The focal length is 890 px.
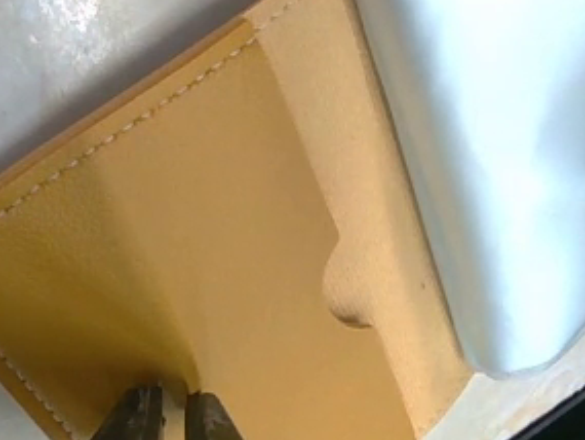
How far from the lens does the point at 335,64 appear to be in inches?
5.59

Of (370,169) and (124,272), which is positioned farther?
(370,169)

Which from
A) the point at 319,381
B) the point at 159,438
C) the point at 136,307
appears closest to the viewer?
the point at 159,438

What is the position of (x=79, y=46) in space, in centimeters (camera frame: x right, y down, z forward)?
(-2.9, -2.3, 11.9)

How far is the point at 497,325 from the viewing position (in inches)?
6.96

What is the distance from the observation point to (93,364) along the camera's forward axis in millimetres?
135

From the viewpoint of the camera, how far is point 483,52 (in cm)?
14.1

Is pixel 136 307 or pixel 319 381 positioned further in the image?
pixel 319 381

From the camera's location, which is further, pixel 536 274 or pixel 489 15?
pixel 536 274

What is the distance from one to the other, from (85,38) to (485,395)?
137mm

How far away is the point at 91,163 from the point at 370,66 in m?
0.049

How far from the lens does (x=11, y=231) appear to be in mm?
119

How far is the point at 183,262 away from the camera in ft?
0.449

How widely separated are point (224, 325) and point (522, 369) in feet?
0.233

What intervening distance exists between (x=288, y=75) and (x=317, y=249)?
31 millimetres

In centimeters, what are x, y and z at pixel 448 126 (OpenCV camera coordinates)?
(2.4, -1.4, 14.7)

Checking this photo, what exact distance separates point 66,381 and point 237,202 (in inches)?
1.51

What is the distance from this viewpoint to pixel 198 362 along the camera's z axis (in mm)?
145

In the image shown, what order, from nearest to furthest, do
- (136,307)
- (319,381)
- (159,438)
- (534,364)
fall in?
(159,438) → (136,307) → (319,381) → (534,364)

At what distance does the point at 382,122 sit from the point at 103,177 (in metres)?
0.051

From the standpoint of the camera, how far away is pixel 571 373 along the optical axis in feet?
0.764

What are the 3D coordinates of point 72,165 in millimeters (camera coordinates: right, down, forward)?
(-30, -7, 121)

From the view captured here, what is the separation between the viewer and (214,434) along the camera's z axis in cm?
11.6
